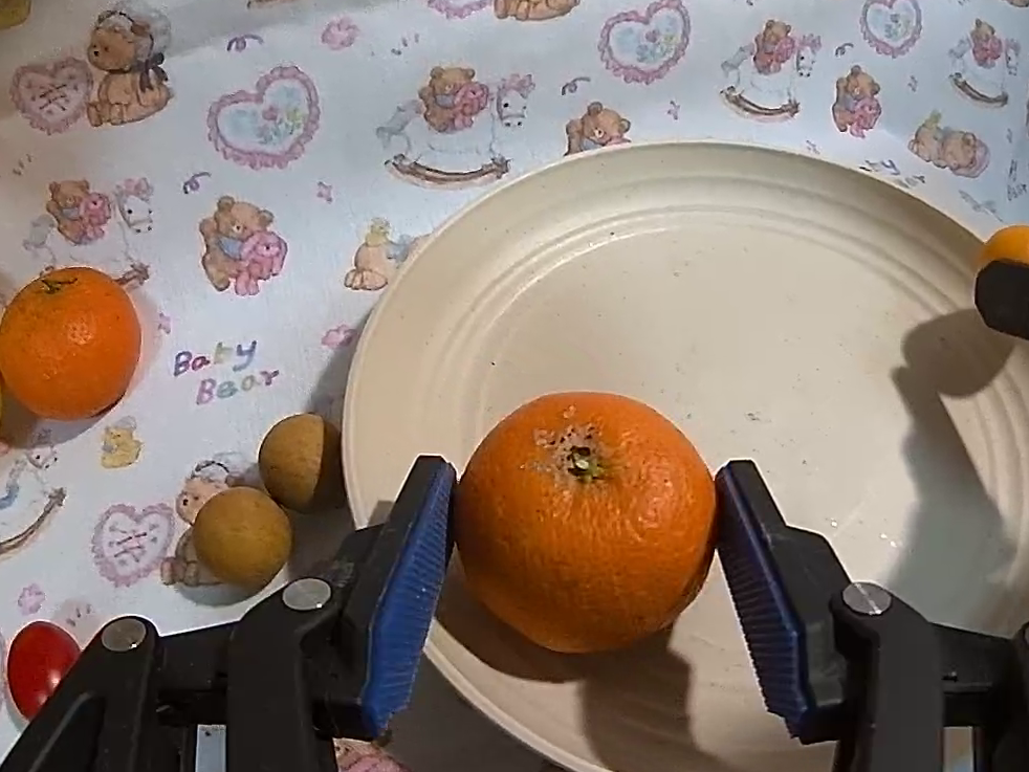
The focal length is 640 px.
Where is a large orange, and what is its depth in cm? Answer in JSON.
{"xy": [583, 512], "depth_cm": 10.0}
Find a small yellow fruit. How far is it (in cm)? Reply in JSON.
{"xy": [240, 531], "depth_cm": 12.1}
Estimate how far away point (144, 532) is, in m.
0.136
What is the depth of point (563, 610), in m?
0.098
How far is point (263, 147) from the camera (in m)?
0.181
